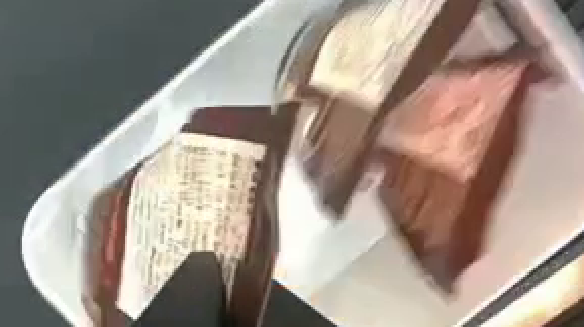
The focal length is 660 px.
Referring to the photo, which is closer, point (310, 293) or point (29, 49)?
point (29, 49)

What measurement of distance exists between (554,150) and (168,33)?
0.535 feet

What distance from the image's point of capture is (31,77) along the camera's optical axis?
0.28 m

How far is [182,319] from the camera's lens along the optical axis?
0.254ft

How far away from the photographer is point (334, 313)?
0.30 m

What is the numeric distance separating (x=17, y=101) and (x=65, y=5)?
4.9 cm

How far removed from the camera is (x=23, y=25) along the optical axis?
0.899 feet

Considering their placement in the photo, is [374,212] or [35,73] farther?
[374,212]

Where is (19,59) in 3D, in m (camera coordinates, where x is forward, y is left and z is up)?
(0.276, 0.121, 0.047)

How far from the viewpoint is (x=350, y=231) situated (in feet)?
1.05

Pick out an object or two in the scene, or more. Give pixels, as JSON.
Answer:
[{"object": "thin brown packet", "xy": [188, 212]}, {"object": "bin", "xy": [116, 168]}]

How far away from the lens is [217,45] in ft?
0.97

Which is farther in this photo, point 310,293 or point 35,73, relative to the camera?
point 310,293

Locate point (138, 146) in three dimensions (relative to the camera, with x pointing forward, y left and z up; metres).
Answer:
(0.289, 0.069, 0.008)

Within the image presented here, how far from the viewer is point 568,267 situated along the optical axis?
0.36 metres

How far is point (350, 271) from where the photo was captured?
12.52 inches

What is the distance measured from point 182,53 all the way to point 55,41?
0.188ft

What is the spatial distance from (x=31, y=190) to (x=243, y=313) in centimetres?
23.5
